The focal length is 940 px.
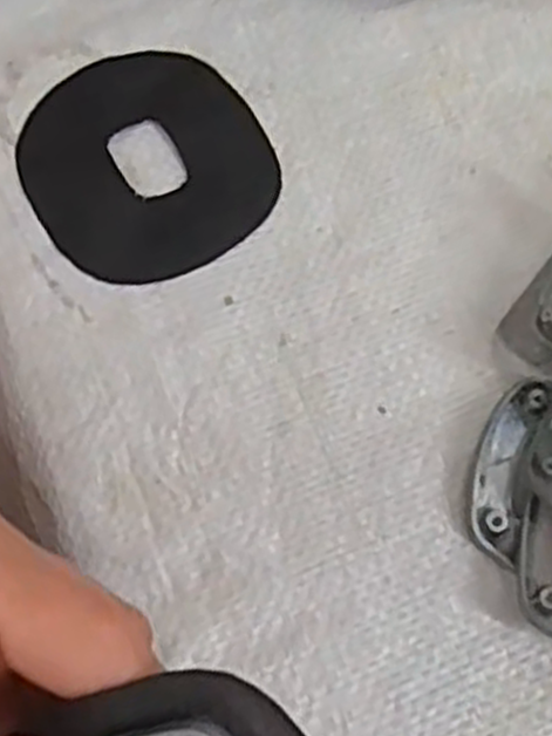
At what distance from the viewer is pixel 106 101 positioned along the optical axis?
30.8 cm

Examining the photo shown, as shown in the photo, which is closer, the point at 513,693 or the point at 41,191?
the point at 513,693

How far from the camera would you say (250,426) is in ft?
0.912

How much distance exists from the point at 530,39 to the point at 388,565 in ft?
0.610

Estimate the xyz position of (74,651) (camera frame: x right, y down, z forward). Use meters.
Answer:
(-0.037, 0.051, 0.181)

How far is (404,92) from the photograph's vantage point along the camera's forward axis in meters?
0.314

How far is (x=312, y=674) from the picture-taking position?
25.7 centimetres

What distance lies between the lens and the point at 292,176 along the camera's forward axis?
30.5cm

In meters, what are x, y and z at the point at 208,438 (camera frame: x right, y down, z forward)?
(-0.020, 0.020, 0.277)

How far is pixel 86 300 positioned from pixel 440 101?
0.448 feet

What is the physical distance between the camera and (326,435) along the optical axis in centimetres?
27.7

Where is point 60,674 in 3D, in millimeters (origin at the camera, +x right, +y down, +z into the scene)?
(-39, 55, 181)

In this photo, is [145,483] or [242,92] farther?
[242,92]

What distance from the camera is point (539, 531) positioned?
260 mm

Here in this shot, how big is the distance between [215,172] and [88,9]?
0.080 meters

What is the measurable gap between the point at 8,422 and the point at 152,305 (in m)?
0.055

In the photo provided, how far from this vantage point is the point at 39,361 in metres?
0.283

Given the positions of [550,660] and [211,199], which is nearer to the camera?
[550,660]

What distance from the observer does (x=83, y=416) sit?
0.910 feet

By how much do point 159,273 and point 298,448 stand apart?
0.069 metres

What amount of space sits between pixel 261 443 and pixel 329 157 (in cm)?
10.0
